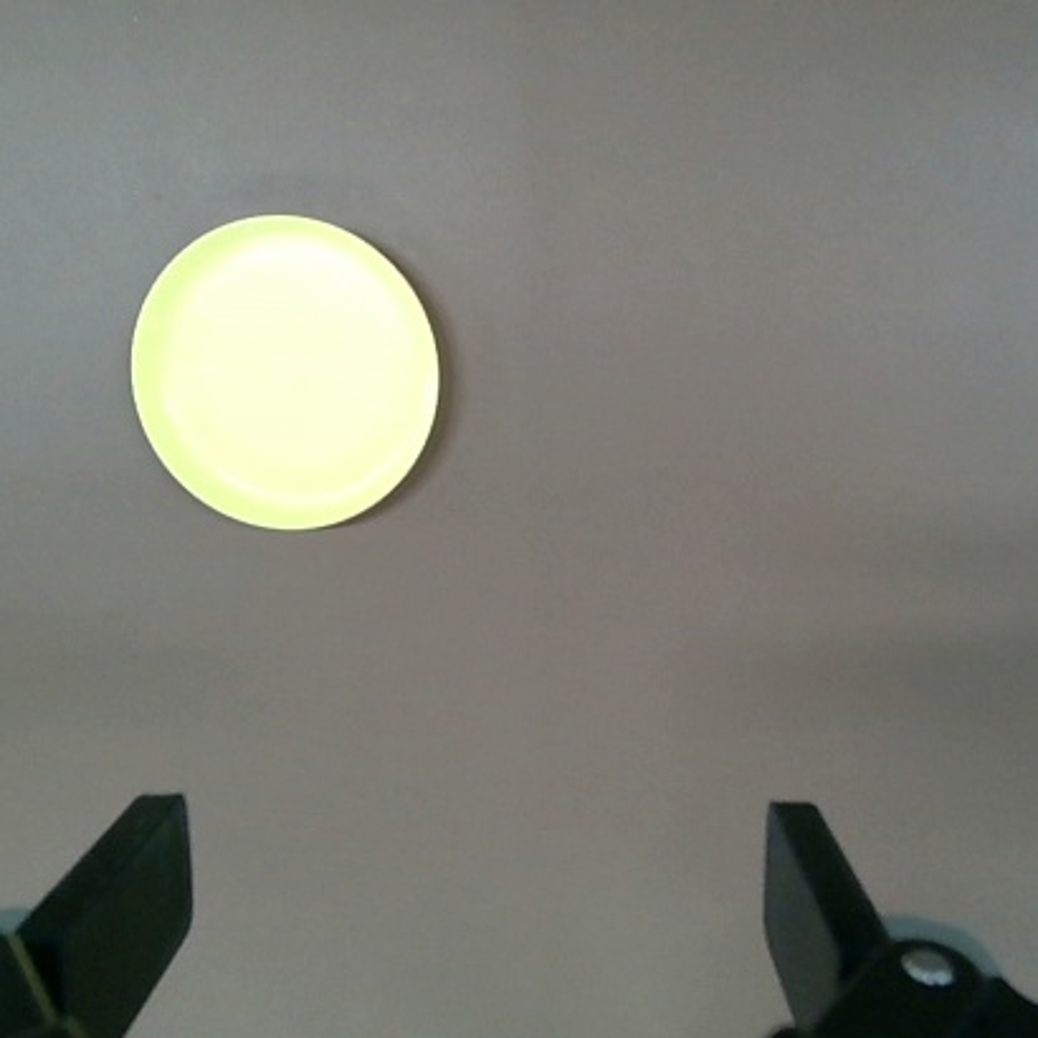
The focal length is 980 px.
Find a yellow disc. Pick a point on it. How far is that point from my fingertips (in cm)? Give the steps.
Where the fingertips would meet: pixel (488, 826), depth ~ 16.4 cm
Yellow disc: pixel (284, 363), depth ~ 58.8 cm
Ahead = object depth - fingertip depth = 58.8 - 16.4 = 42.4 cm
Right of the fingertips ~ -15.0 cm
Down from the fingertips ~ -12.4 cm
Distance = sqrt(ahead**2 + right**2 + down**2) = sqrt(42.4**2 + (-15.0)**2 + (-12.4)**2) = 46.7 cm
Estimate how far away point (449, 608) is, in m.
0.60
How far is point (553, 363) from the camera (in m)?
0.58
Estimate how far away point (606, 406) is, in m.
0.58
